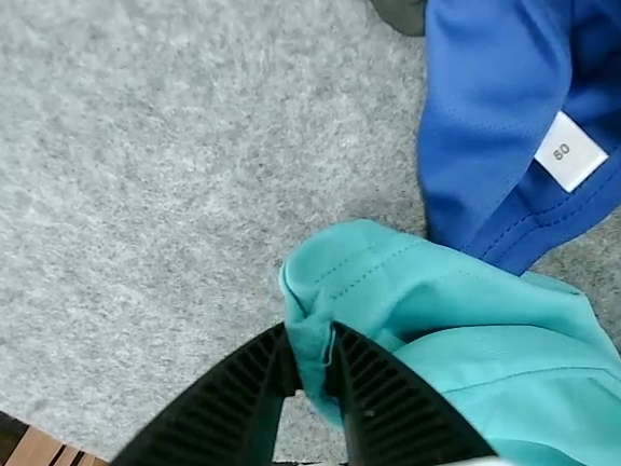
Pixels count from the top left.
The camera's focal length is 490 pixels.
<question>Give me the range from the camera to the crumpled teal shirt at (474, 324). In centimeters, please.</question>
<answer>Around 16.1 centimeters.</answer>
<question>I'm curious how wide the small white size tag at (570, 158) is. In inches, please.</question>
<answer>0.6 inches</answer>
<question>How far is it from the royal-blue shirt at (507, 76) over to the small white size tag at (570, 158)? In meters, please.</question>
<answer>Roughly 0.029 meters.</answer>
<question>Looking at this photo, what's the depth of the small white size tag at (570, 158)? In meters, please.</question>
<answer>0.138 meters from the camera.</answer>
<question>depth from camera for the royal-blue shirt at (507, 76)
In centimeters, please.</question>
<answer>Maybe 13.4 centimeters.</answer>
